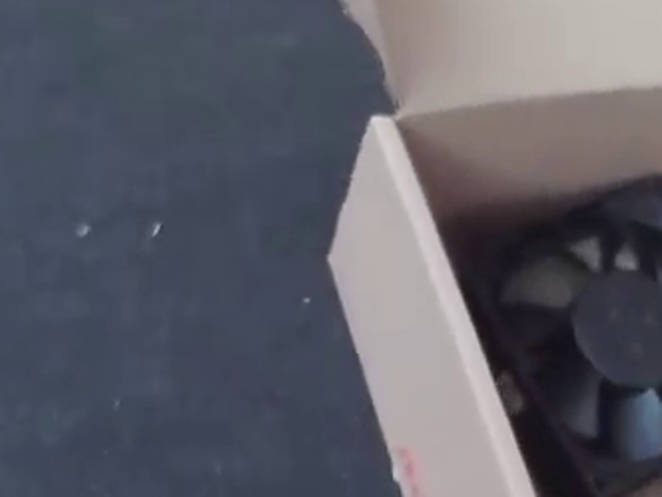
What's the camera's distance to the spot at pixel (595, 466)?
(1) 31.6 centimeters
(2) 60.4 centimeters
1
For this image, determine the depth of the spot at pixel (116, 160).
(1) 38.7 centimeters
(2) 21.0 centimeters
1
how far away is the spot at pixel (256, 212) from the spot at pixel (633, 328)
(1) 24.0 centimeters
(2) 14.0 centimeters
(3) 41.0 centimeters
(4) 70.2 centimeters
2
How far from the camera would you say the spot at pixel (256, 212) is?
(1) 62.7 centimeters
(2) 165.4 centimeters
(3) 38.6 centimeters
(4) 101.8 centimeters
3
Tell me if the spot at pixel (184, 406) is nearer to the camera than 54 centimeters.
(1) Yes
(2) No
1
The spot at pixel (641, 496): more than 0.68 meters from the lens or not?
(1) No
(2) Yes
1
